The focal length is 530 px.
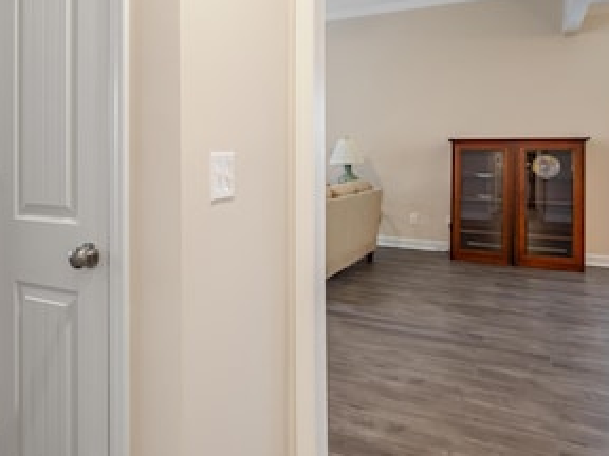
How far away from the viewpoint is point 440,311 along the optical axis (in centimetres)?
444

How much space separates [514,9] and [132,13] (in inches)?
237

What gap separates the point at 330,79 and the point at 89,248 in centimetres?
616

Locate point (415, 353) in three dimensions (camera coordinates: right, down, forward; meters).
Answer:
(0.61, 0.71, 3.53)

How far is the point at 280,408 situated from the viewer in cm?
191

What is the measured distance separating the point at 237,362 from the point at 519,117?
5663 mm

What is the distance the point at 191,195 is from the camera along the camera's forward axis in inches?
50.2

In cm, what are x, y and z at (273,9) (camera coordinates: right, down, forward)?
(-10, -71, 163)

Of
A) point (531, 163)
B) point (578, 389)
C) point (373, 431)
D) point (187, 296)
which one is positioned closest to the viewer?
point (187, 296)

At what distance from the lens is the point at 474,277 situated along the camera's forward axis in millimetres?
5620

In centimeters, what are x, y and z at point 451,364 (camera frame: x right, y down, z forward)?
(78, 73, 341)

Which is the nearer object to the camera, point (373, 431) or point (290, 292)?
point (290, 292)

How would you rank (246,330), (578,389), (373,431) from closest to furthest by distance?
(246,330)
(373,431)
(578,389)

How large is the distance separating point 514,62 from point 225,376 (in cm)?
587

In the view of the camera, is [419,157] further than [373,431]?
Yes

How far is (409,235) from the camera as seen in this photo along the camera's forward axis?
7.03m

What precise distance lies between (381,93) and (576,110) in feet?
6.66

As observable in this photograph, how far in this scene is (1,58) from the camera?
4.44ft

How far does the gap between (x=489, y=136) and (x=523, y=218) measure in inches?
39.4

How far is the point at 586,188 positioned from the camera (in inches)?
247

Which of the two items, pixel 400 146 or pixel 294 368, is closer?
pixel 294 368

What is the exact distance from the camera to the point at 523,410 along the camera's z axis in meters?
2.90

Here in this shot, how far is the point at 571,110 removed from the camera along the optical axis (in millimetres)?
6207
